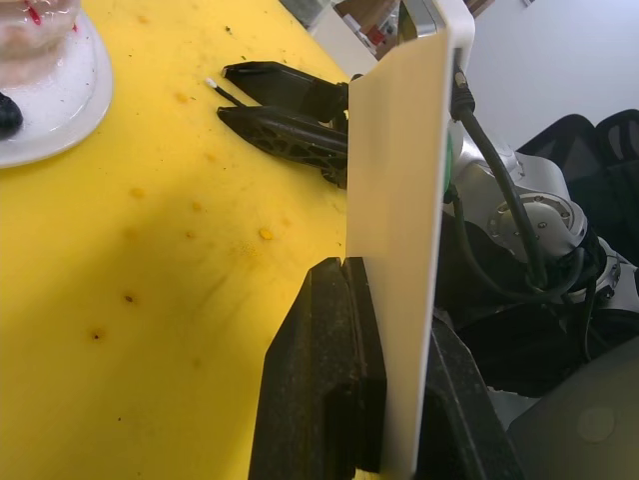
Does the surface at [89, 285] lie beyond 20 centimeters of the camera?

Nope.

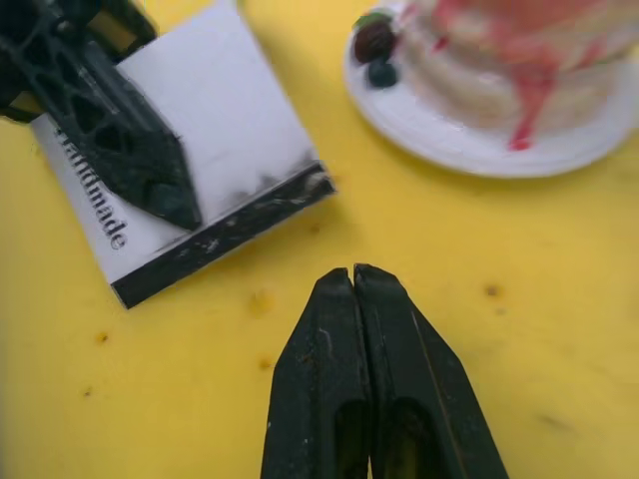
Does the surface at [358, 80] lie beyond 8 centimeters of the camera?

Yep.

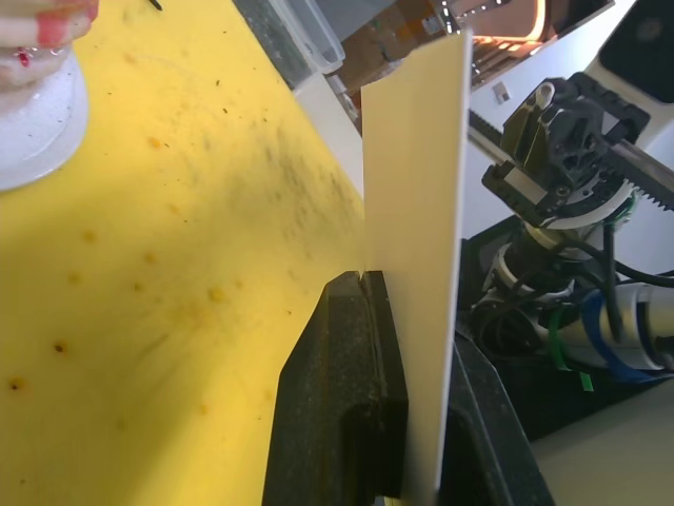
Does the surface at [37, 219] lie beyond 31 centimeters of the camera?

Nope.

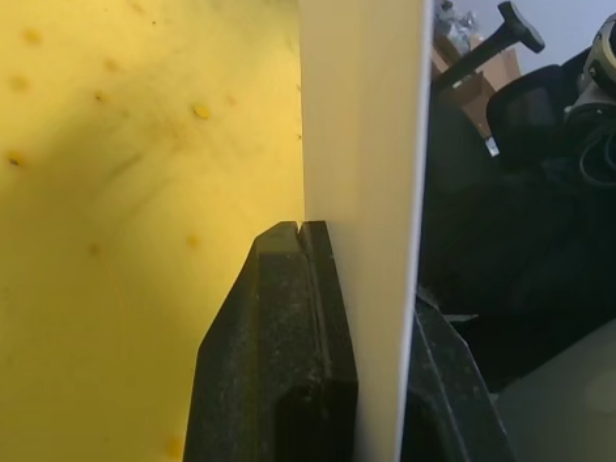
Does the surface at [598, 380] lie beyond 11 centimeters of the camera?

Yep.

